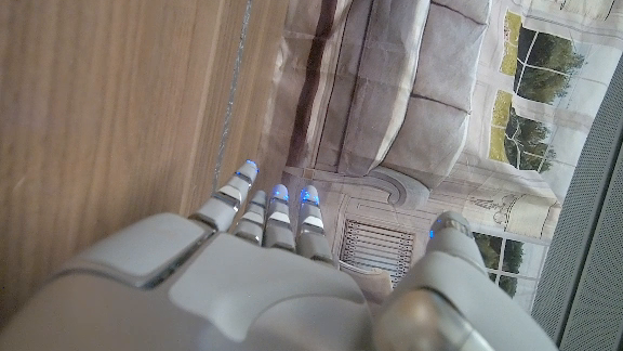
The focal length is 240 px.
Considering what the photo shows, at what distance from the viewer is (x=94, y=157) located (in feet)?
0.412

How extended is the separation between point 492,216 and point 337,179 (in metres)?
0.429

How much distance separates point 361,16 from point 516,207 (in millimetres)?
591

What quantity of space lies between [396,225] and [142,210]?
0.571 meters

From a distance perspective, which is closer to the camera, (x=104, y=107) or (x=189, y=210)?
(x=104, y=107)

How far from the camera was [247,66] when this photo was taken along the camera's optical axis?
1.177ft

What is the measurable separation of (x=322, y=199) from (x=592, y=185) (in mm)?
1337

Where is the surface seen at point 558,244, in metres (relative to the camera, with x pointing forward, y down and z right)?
(1.144, 0.301, 1.158)

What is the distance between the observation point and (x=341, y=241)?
0.610 metres

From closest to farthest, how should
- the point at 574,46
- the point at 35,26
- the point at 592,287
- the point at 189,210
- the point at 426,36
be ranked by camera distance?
the point at 35,26
the point at 189,210
the point at 426,36
the point at 574,46
the point at 592,287

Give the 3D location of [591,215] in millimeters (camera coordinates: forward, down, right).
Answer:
(1121, 169, 1271)

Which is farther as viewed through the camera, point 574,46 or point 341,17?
point 574,46

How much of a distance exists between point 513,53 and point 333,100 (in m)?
0.444

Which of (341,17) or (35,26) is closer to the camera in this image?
(35,26)

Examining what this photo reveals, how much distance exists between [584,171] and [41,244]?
167.9 centimetres

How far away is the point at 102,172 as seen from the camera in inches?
5.20

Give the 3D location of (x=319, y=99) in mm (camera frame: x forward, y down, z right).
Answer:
(549, -155, 17)

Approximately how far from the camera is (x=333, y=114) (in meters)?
0.542

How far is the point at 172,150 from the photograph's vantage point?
0.201 metres

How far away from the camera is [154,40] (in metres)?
0.154

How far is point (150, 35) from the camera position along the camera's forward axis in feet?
0.493

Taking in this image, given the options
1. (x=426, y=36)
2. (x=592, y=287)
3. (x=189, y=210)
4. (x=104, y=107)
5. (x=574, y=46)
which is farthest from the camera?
(x=592, y=287)

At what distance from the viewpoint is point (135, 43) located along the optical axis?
0.457 ft
